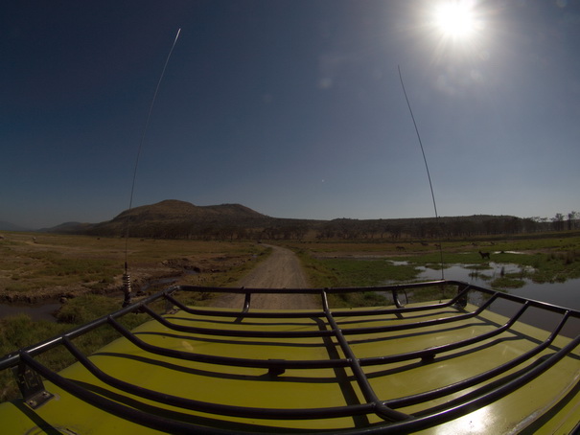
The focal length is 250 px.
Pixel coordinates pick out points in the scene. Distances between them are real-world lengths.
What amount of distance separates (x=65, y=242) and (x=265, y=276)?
78.2 metres

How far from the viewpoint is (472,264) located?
3247cm

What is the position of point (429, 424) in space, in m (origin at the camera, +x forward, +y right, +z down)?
(1.05, 0.58, 0.86)

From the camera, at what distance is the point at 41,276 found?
22.5 m

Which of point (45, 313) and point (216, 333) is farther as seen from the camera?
point (45, 313)

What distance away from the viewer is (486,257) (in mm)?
38062

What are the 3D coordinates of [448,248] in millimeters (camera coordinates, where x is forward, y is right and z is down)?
(63938, 40061, 7891)

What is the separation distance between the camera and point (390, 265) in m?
33.8

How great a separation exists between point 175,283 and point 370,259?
107 feet

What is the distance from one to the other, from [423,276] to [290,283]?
50.8ft

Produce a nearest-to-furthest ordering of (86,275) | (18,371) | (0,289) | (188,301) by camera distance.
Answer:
(18,371), (188,301), (0,289), (86,275)

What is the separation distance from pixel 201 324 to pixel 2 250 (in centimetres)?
5687

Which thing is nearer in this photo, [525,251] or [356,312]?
[356,312]

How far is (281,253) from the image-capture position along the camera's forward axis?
45875mm

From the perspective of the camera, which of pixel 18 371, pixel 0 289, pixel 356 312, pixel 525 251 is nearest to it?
pixel 18 371

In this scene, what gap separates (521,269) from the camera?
85.1 ft

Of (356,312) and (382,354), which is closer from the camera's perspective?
(382,354)

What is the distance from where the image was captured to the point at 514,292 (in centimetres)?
1628

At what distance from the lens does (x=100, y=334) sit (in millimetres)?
7918

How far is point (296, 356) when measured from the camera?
1948mm

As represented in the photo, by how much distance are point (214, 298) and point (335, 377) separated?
13311mm

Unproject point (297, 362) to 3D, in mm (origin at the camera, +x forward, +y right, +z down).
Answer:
(1456, 44, 838)

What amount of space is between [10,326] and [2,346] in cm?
195
